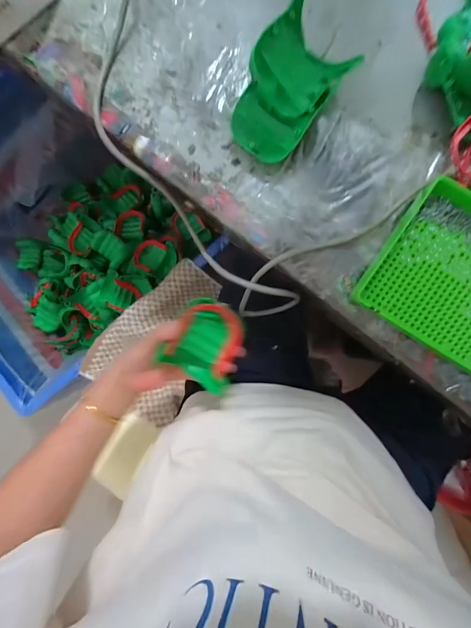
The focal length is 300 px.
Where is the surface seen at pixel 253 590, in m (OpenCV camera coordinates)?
(0.009, 0.148, 0.165)

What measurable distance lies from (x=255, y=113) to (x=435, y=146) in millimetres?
209

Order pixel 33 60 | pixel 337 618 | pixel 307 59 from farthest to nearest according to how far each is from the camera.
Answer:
pixel 33 60 > pixel 307 59 > pixel 337 618

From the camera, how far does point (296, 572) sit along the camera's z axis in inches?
6.94

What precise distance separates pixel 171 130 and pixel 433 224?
31.5 cm

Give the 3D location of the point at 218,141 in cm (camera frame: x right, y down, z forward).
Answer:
(-2.1, -20.5, 35.0)

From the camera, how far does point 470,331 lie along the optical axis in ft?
1.106

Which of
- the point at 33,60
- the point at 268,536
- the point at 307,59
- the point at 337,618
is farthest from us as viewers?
the point at 33,60

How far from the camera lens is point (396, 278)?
0.339 meters

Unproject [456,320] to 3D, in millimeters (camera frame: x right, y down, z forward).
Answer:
(241, 6, 338)

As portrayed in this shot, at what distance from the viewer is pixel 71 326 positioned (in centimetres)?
84.6

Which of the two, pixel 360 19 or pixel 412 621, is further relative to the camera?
pixel 360 19

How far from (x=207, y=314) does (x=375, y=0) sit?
15.88 inches

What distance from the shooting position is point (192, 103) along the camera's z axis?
0.349m

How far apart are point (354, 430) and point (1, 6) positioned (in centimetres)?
62.8

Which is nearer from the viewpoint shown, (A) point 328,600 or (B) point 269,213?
(A) point 328,600

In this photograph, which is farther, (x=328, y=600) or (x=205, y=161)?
(x=205, y=161)

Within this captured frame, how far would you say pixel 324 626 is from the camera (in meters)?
0.160

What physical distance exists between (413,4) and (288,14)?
16.7 centimetres

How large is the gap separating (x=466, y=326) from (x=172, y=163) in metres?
0.380

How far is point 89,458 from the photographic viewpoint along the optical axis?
1.158 feet

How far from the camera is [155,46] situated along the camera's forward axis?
0.347 metres

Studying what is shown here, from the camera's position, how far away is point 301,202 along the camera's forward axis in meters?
0.347
